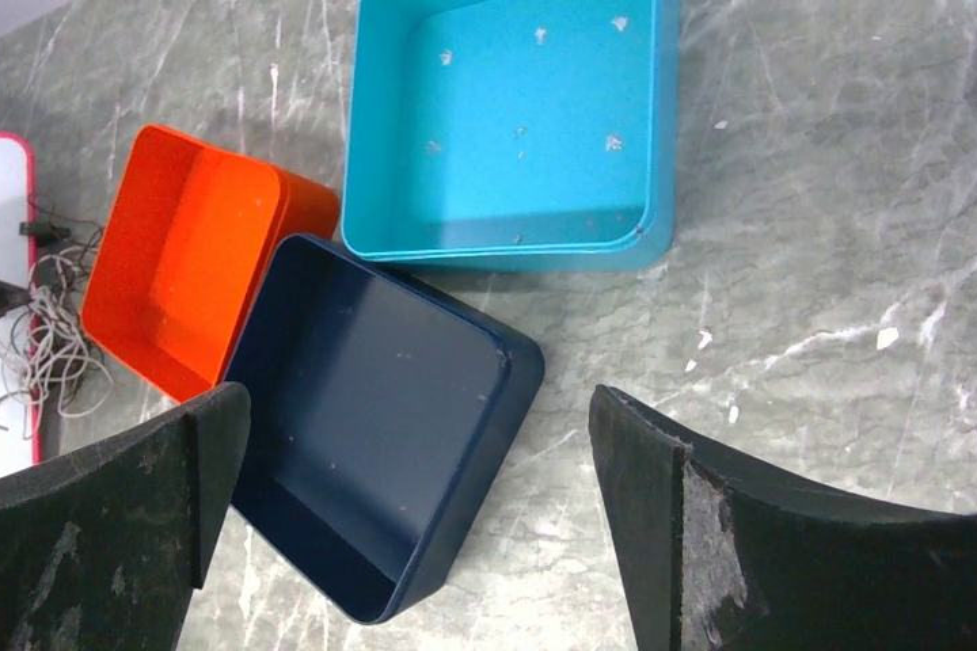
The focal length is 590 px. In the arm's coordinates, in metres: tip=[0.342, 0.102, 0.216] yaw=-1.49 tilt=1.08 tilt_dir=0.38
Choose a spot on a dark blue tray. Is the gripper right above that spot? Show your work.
Dark blue tray: at (392, 380)
Spot straight below the gripper: (614, 399)
Offset right in the image ≈ -0.146 m
Offset up in the image ≈ 0.013 m
Image right, in the arm's axes = (cos(yaw), sin(yaw)) = (cos(-1.49), sin(-1.49)) = (0.081, -0.997)
Image up, in the arm's axes = (-sin(yaw), cos(yaw)) = (0.997, 0.081)
Move = offset right · image right + offset up · image up = -0.146 · (0.081, -0.997) + 0.013 · (0.997, 0.081) = (0.001, 0.147) m
Goal = tip + move = (0.342, 0.102) + (0.001, 0.147) = (0.343, 0.249) m
Length of the move = √(0.001² + 0.147²) = 0.147 m
Lined up (within 0.02 m)? 0.147 ≥ 0.02, so no
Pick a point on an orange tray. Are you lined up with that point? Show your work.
Orange tray: at (208, 209)
Spot straight below the gripper: (614, 399)
Offset right in the image ≈ -0.337 m
Offset up in the image ≈ 0.164 m
Image right, in the arm's axes = (cos(yaw), sin(yaw)) = (cos(-1.49), sin(-1.49)) = (0.081, -0.997)
Image up, in the arm's axes = (-sin(yaw), cos(yaw)) = (0.997, 0.081)
Move = offset right · image right + offset up · image up = -0.337 · (0.081, -0.997) + 0.164 · (0.997, 0.081) = (0.136, 0.349) m
Goal = tip + move = (0.342, 0.102) + (0.136, 0.349) = (0.478, 0.451) m
Length of the move = √(0.136² + 0.349²) = 0.375 m
Lined up (within 0.02 m)? 0.375 ≥ 0.02, so no
